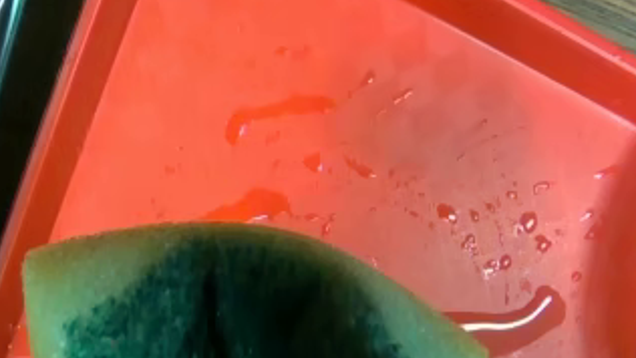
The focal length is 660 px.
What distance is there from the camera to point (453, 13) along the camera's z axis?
216 mm

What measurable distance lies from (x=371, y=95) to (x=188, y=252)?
0.495ft

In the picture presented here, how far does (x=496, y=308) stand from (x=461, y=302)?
0.015 metres

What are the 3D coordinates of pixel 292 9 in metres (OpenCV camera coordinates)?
(-0.008, -0.050, 0.203)

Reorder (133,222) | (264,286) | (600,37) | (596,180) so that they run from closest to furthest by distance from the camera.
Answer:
(264,286)
(133,222)
(600,37)
(596,180)

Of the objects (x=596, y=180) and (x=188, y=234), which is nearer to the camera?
(x=188, y=234)

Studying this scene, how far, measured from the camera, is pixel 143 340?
0.067 meters

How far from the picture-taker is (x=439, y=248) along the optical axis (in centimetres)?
24.0

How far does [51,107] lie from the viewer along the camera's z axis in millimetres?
172

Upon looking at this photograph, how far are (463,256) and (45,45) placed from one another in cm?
15.8

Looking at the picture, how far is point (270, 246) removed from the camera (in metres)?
0.076

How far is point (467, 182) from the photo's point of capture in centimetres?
23.7

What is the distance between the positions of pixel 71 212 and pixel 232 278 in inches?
5.47

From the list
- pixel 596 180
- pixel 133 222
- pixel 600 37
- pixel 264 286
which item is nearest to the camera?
pixel 264 286

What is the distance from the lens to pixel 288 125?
0.693 ft

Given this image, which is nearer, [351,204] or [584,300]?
[351,204]

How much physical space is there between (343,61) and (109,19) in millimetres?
73

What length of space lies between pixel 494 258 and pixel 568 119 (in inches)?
2.13

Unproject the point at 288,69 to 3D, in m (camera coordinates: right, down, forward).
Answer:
(-0.010, -0.033, 0.207)

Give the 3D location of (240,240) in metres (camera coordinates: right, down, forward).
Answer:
(-0.009, 0.007, 0.077)

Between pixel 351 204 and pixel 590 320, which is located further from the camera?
pixel 590 320

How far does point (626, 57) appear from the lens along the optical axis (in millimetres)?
229

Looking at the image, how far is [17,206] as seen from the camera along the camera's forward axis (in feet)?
0.582
